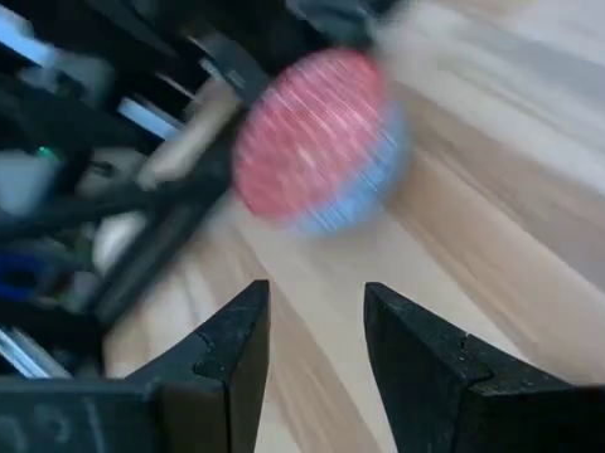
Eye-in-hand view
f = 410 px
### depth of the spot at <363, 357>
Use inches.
approximately 10 inches

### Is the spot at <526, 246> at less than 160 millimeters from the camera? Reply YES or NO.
NO

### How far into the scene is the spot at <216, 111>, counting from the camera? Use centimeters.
approximately 47 centimeters

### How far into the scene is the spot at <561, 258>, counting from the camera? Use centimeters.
approximately 20 centimeters

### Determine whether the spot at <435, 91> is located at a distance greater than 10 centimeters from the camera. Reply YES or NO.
YES

